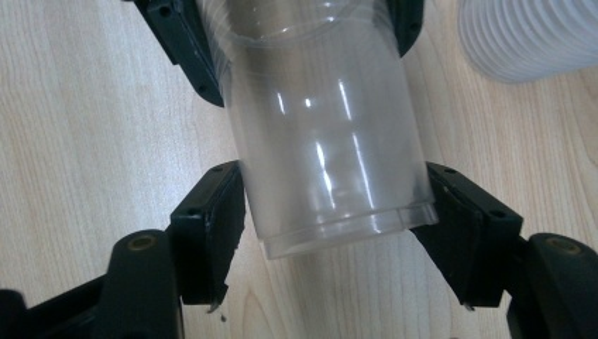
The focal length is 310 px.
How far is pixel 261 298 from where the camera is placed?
6.67 inches

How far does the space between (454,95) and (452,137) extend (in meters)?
0.024

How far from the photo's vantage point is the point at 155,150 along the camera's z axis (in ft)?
0.525

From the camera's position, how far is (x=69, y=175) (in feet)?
0.515

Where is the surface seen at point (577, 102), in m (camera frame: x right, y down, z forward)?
(0.166, -0.040, 0.181)

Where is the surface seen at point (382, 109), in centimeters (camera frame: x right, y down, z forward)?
(2.1, -1.5, 7.7)

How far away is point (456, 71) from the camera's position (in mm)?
173

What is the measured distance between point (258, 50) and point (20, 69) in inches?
5.56

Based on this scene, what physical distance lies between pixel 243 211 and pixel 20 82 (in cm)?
14.3

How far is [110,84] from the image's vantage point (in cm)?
15.6

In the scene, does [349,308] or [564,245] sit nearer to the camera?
[564,245]

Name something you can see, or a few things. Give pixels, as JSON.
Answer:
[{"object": "clear cup", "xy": [325, 133]}]

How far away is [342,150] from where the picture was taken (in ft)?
0.247

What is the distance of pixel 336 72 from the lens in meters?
0.076

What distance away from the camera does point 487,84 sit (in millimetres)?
175

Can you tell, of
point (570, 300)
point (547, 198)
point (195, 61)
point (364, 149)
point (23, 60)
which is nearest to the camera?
point (570, 300)

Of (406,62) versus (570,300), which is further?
(406,62)

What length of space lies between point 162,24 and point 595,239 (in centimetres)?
25.8
